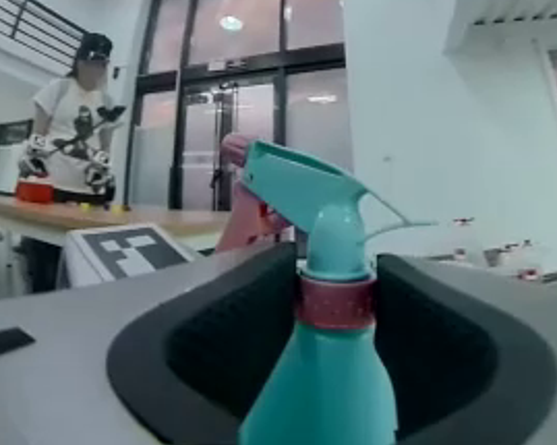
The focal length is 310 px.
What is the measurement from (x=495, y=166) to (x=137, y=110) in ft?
15.480

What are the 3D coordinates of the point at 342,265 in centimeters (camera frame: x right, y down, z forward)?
(2.1, 1.5, 11.0)

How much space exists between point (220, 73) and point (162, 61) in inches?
42.44

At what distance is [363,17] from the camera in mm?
2777

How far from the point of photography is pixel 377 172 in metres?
3.077

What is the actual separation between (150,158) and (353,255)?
4687 millimetres

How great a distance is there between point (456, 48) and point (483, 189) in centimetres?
154.2

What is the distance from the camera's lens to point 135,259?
0.615ft

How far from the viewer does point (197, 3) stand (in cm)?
380.9

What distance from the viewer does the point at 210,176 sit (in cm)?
406.7

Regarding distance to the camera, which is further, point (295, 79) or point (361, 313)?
point (295, 79)

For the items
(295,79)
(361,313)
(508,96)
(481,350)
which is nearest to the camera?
(481,350)

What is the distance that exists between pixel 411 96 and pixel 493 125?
0.935 meters

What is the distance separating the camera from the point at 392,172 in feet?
9.941

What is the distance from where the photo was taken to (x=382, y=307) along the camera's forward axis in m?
0.108

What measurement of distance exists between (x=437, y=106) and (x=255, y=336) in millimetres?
3305

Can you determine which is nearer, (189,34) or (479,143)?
(479,143)

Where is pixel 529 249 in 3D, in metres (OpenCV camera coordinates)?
(2.460, 0.471, 2.702)

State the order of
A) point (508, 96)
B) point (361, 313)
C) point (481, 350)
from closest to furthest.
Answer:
point (481, 350), point (361, 313), point (508, 96)

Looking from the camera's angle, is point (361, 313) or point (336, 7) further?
point (336, 7)

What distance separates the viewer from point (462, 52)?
2.556 meters

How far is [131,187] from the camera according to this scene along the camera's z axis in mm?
4518

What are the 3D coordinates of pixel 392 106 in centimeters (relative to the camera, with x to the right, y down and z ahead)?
(115.5, -113.4, 289.4)
